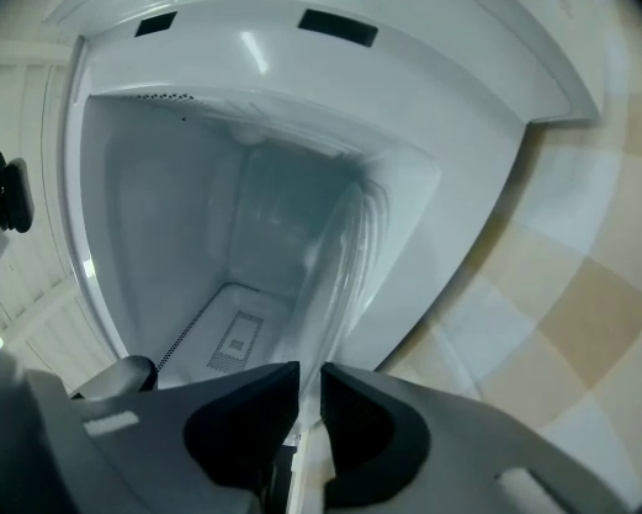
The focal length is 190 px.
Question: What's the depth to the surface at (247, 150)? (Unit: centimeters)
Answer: Looks like 26.2 cm.

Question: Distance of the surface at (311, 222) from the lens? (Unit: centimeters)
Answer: About 32.4 cm from the camera.

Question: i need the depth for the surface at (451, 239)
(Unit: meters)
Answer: The surface at (451, 239) sits about 0.066 m away.

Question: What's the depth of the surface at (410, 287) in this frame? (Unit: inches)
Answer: The depth is 3.0 in.

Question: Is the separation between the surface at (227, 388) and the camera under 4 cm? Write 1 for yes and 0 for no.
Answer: 0

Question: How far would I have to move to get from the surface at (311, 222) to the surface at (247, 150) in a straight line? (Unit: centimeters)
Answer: Around 15.8 cm, point to point.

